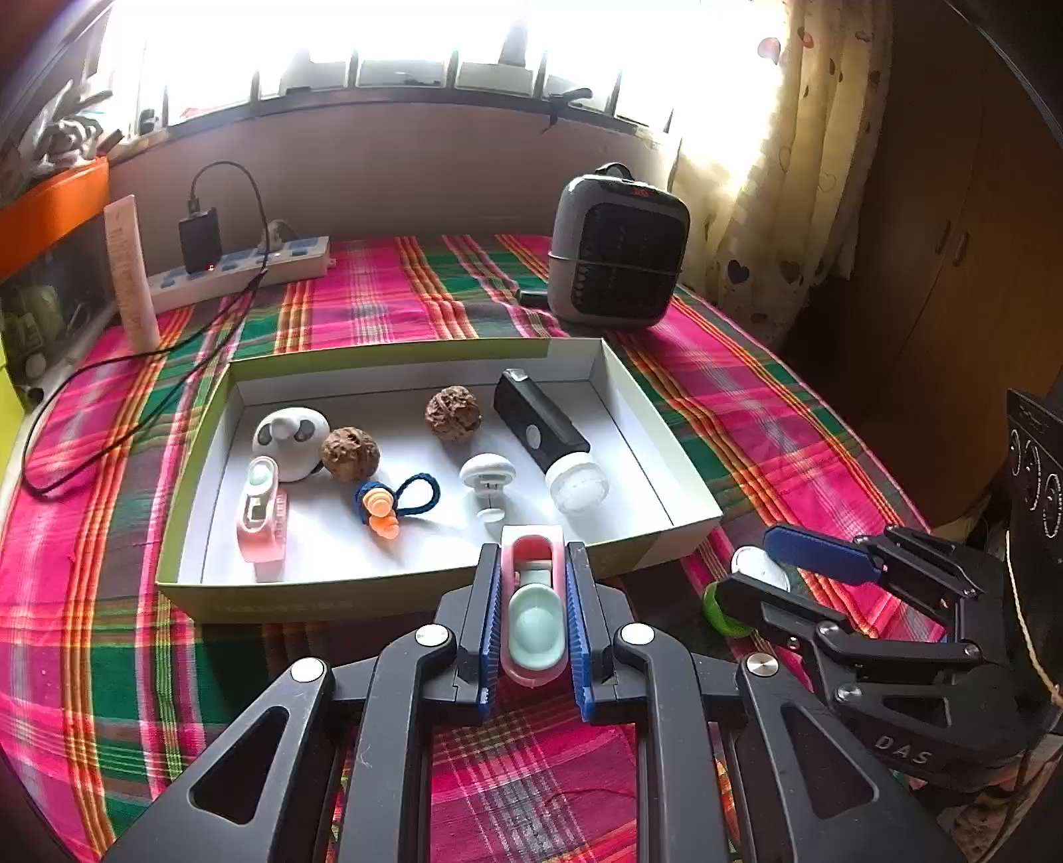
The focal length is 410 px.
Cropping away the upper part of the picture bit by bit, which of the power strip or the flashlight is the last to remain?
Answer:
the flashlight
Applying a synthetic depth-of-field filter focused right near the lens, which would lose more detail, the pink clip or the heater?
Answer:
the heater
Pulling the power strip toward the side edge of the photo it's farthest from: left or right?
Answer:
right
The gripper is over the power strip and must go to the flashlight. Which way across the image should it move, right or left?
Answer:
right
Assuming identical actual sizes, which would cover more pixels: the pink clip or the flashlight?
Answer:
the pink clip
